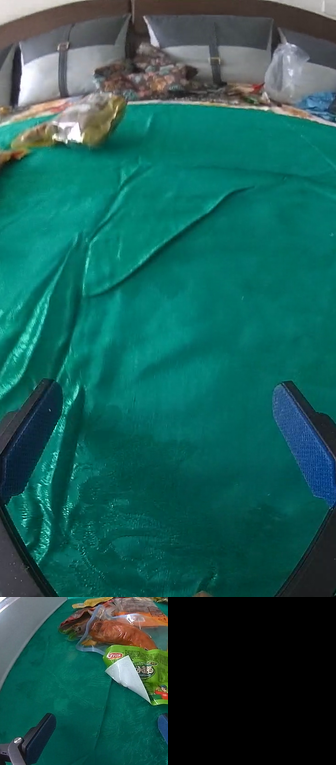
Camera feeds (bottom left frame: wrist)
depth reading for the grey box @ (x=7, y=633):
17.4 cm
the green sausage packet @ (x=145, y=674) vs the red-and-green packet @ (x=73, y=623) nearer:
The green sausage packet
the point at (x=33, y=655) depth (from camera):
19.9 cm
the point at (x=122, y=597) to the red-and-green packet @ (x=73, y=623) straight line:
17.4 cm
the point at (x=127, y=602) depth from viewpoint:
19.0 cm
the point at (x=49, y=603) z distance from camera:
26.8 cm
